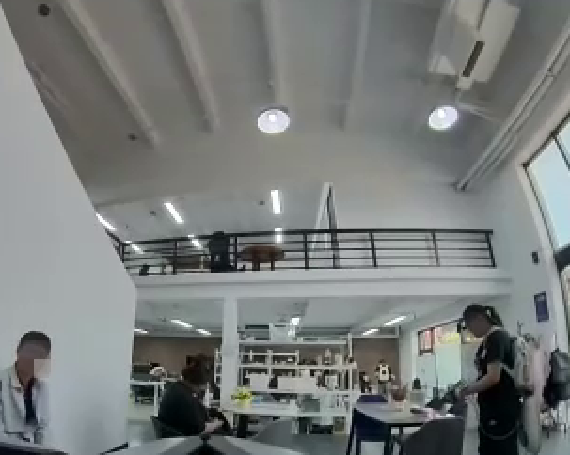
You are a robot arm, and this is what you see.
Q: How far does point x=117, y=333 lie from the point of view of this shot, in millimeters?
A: 2430mm
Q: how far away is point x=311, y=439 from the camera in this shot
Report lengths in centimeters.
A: 335.6cm
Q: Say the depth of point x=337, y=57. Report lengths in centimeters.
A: 469.2cm
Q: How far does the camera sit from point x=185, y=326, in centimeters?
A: 635.1cm
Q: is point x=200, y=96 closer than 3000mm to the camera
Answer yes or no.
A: No
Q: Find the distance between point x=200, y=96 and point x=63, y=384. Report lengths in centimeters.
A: 488.8cm
